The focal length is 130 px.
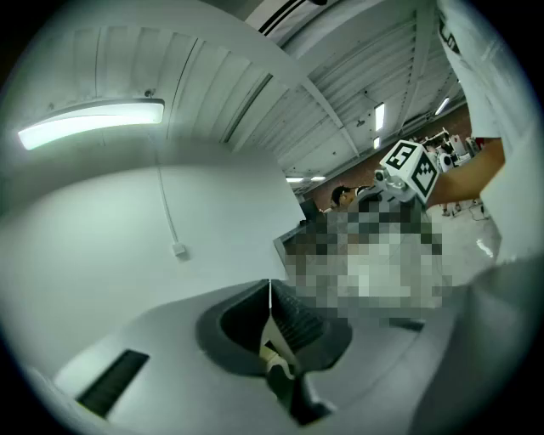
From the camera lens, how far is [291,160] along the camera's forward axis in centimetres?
315.0

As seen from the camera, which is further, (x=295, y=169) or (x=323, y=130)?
(x=295, y=169)

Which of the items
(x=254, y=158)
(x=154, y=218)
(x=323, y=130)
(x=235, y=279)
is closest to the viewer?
(x=154, y=218)

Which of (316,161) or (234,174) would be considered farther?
(316,161)

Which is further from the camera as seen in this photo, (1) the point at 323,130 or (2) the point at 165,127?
(1) the point at 323,130

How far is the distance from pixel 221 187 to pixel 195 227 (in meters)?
0.525

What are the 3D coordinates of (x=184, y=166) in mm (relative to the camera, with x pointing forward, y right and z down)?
(1104, -891, -513)

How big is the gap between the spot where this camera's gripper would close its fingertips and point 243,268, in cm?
119.1

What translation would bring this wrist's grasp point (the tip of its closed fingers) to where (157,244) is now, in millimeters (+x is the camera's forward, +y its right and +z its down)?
(662, -874, 158)

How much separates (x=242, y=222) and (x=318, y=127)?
7.641ft

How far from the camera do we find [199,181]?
3.854 feet

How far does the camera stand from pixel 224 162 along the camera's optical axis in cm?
146.7

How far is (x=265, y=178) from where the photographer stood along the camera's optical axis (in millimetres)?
1876

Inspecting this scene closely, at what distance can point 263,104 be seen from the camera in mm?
1106

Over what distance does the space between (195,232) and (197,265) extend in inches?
11.04

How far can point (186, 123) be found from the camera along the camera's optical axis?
1.023 m

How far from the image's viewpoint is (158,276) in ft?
2.298

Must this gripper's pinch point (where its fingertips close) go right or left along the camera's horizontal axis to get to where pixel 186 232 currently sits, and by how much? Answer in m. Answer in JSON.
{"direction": "left", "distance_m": 0.722}

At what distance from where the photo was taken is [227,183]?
139.1cm

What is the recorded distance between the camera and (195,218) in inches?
40.85

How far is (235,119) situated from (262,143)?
2.675 ft

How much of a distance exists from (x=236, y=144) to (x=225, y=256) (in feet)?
4.554

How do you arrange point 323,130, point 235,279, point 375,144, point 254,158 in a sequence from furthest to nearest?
point 375,144
point 323,130
point 254,158
point 235,279

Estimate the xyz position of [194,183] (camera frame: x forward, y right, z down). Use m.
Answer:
(1.129, -0.763, -0.321)

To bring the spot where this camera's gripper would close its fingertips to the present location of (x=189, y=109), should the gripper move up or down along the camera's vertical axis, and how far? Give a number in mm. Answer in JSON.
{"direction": "up", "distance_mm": 1090}

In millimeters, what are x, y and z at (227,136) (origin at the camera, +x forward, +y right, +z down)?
(1492, -591, -1067)

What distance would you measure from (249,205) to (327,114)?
214.1 centimetres
